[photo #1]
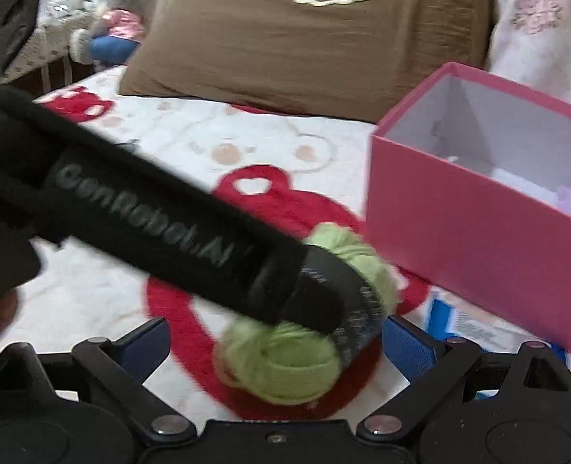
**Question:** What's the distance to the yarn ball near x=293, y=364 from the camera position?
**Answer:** 17.4 cm

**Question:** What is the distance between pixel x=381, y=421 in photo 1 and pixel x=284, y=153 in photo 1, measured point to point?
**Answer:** 37.0 cm

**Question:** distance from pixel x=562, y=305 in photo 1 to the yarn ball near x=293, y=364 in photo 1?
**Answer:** 18.6 cm

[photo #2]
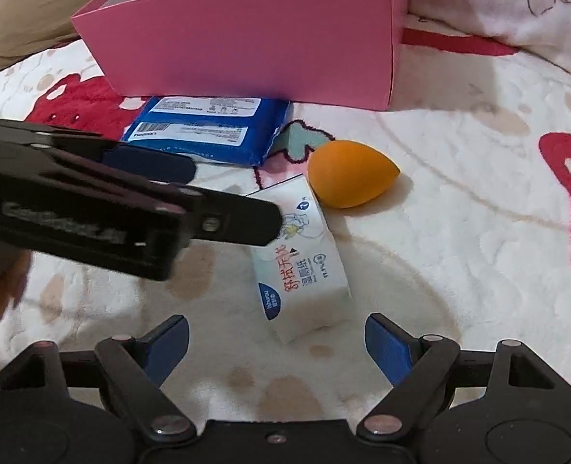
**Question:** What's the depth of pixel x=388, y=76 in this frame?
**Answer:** 22.6 cm

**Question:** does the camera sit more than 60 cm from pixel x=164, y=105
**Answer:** No

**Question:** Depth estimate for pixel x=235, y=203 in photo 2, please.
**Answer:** 13.8 cm

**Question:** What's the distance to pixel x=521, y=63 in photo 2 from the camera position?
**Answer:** 26.2 cm

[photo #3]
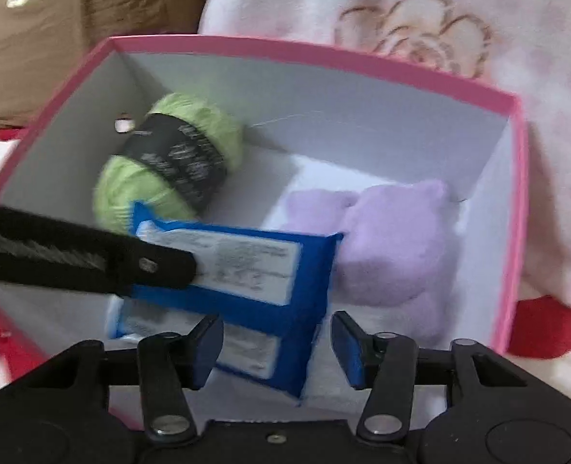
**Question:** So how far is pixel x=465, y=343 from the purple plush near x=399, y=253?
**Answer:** 10.9 cm

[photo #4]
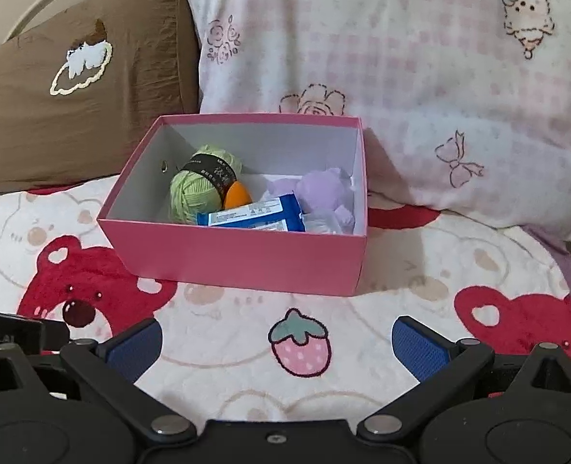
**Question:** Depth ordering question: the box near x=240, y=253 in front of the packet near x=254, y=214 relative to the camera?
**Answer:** Yes

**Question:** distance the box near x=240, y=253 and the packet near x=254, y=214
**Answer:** 7.3 cm

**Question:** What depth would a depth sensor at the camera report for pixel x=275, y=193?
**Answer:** 47.4 cm

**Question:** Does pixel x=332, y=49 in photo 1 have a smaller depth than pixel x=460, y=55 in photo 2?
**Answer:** No

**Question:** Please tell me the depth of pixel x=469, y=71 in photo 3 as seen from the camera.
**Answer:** 16.9 cm

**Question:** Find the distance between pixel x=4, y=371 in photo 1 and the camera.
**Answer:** 6.4 cm

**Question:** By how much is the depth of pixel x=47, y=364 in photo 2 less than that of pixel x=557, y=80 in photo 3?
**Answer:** 7.3 cm

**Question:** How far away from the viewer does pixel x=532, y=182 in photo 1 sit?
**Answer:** 33.8 cm

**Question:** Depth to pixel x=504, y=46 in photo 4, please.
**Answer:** 35.7 cm

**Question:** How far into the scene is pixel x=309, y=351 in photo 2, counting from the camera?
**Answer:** 16.6 cm

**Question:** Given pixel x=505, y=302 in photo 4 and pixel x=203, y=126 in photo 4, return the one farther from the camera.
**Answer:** Pixel x=203, y=126 in photo 4

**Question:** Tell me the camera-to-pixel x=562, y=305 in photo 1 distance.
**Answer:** 18.8 cm

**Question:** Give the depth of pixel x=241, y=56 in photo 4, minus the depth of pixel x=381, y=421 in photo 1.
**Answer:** 39.6 cm

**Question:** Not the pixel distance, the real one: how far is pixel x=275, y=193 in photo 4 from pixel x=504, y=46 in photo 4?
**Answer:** 37.2 cm

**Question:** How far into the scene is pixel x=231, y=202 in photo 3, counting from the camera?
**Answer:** 26.3 cm

